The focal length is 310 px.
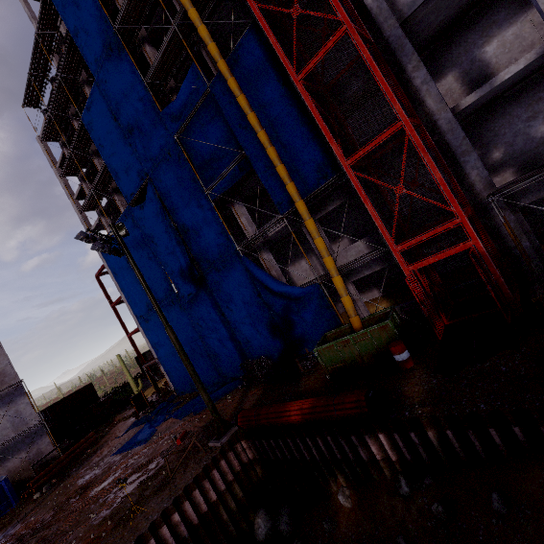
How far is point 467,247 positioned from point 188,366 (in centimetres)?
1261

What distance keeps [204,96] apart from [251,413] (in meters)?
16.6

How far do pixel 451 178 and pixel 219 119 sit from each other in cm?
1225

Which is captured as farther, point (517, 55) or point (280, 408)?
point (517, 55)

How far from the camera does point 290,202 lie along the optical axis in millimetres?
15719

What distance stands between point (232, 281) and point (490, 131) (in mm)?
15914

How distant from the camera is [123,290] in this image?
2888cm

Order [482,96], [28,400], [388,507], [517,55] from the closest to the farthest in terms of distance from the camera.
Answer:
[388,507], [482,96], [517,55], [28,400]

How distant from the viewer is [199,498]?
39.0ft

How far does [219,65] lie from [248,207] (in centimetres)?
1108

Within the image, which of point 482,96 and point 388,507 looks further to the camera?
point 482,96

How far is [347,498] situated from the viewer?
415 inches

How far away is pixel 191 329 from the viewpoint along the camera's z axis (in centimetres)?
2434

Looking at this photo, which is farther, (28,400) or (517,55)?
(28,400)

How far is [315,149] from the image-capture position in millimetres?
14106

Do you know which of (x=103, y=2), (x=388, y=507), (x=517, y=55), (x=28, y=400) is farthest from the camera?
(x=28, y=400)

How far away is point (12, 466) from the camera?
25.3 meters

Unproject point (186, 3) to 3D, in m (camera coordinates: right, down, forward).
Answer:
(-4.24, -13.28, 15.03)

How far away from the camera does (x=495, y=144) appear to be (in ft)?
49.3

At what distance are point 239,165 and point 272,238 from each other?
16.0ft

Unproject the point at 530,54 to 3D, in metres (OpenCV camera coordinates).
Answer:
(9.02, -7.62, 10.79)

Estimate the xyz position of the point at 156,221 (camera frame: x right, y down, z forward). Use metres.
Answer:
(-8.41, -3.71, 22.25)

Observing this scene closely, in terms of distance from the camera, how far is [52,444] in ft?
89.6
